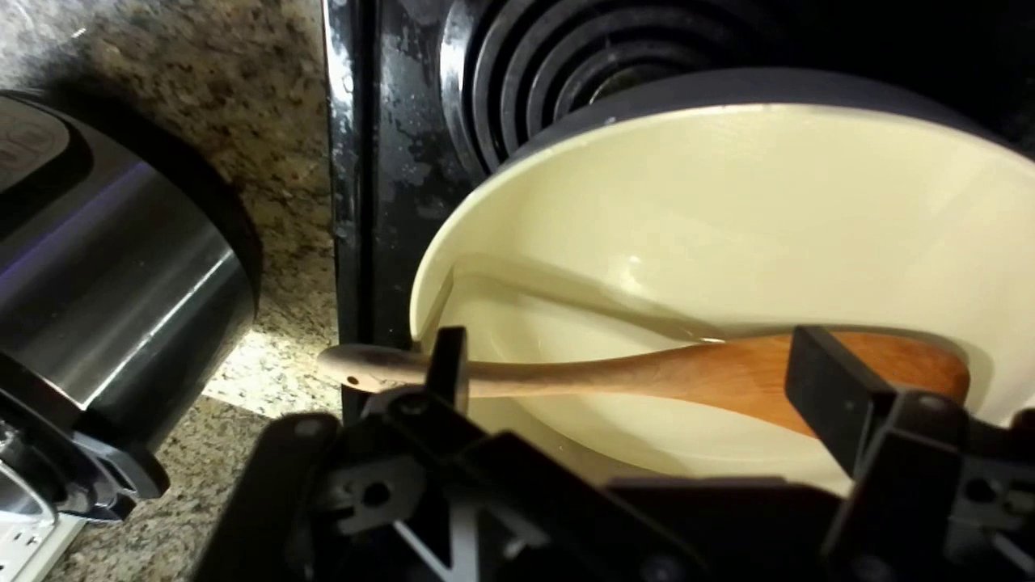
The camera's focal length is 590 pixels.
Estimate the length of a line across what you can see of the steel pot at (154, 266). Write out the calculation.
Actual size ≈ 26.7 cm
Edges: (130, 111), (130, 508)
Apparent size = 508 − 111 = 397 px
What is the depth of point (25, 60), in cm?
38.7
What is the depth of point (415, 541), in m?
0.11
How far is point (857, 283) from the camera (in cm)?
25.3
